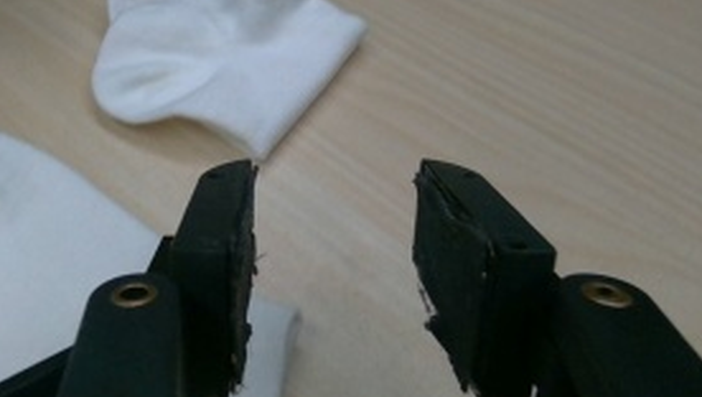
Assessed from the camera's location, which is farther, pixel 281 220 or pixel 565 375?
pixel 281 220

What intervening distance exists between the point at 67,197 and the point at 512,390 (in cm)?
14.7

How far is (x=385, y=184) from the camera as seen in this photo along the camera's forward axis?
0.199 m

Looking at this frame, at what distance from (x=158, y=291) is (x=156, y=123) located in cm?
14.1

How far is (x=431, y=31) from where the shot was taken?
0.252m

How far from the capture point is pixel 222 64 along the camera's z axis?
0.205 meters

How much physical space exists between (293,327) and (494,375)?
0.275 ft

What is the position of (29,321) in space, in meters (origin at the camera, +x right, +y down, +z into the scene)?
(-0.090, 0.035, 0.148)

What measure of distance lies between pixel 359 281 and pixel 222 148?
0.223 ft

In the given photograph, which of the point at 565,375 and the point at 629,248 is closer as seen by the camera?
the point at 565,375

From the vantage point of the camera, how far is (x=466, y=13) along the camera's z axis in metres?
0.263

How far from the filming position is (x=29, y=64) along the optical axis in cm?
20.2

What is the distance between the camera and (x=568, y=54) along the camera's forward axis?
0.845ft

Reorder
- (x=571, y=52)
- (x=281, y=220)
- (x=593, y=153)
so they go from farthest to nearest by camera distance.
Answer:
(x=571, y=52) → (x=593, y=153) → (x=281, y=220)

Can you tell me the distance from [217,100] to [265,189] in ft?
0.118

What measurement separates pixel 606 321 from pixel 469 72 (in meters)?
0.186

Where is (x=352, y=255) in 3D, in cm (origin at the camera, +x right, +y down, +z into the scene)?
(0.0, 1.8, 18.1)

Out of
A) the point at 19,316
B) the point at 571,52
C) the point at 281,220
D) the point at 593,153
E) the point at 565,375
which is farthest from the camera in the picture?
the point at 571,52

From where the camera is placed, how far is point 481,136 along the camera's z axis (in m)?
0.220

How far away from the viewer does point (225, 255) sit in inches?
2.87

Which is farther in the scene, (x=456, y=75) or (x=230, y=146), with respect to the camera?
(x=456, y=75)

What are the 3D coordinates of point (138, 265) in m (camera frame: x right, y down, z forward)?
(-0.063, 0.020, 0.160)

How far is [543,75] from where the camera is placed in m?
0.247
